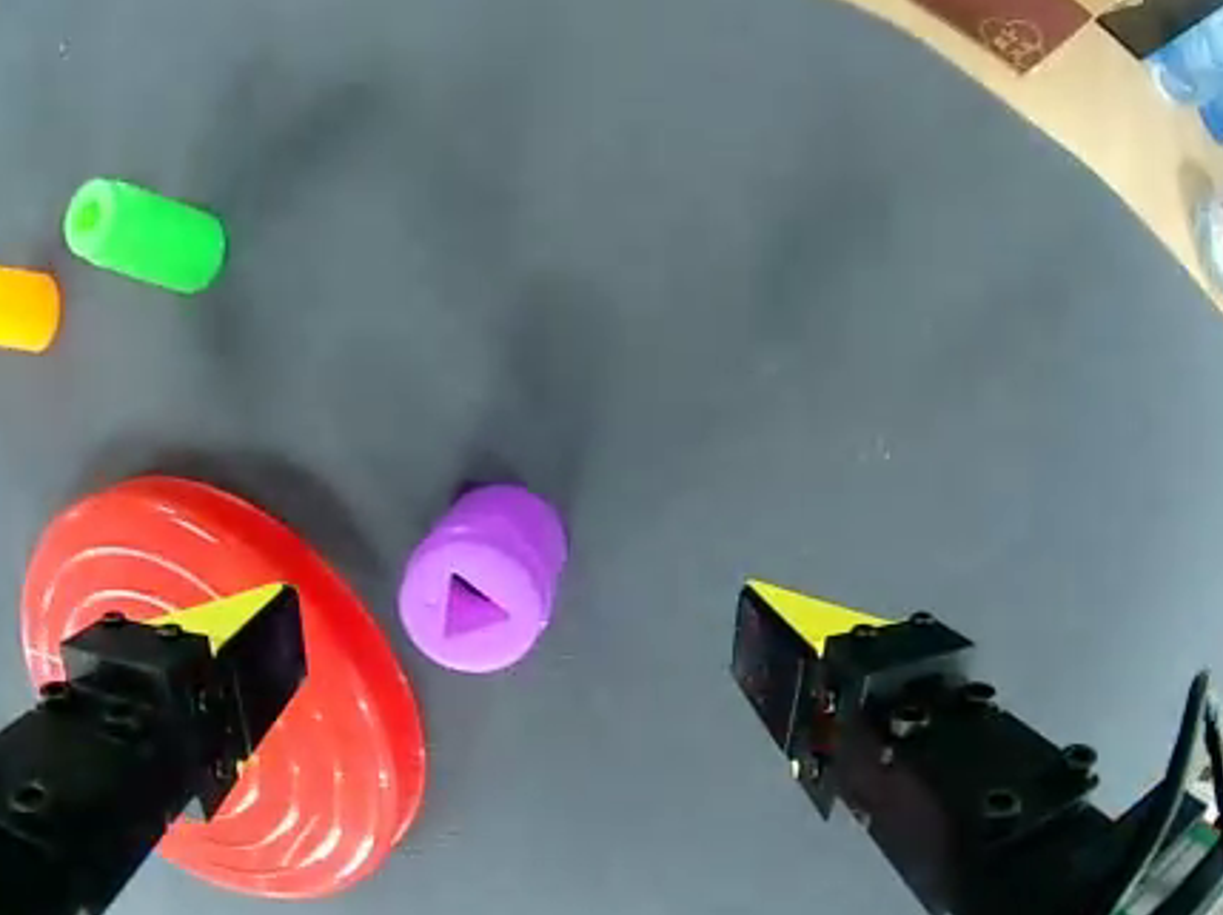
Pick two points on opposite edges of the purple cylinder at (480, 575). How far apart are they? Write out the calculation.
Actual span ≈ 3.2 cm
Opposite edges: (419, 545), (552, 611)
Span in the image = sqrt((552 - 419)^2 + (611 - 545)^2) = 148 px
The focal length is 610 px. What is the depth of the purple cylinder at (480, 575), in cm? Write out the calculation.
Distance = focal length * actual span / span in the image = 610 * 3.2 / 148 = 13.2 cm
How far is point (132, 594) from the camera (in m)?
0.158
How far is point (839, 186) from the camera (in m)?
0.160
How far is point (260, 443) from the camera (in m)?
0.177
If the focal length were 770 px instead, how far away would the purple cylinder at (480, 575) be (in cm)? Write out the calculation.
Distance = focal length * actual span / span in the image = 770 * 3.2 / 148 = 16.6 cm
